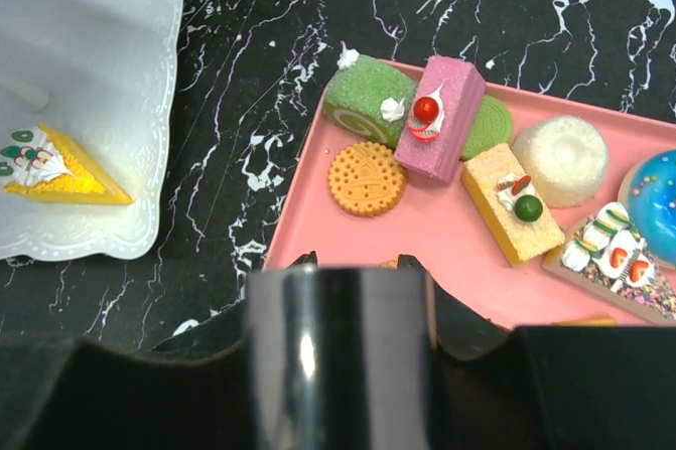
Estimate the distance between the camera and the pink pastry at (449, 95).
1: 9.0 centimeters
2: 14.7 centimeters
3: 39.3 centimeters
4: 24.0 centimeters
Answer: 4
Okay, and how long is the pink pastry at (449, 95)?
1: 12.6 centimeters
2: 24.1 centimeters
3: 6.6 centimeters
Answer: 3
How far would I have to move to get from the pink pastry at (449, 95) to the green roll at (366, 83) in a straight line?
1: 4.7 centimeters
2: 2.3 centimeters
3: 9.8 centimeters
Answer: 1
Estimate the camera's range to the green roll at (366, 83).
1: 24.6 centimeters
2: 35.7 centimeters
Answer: 1
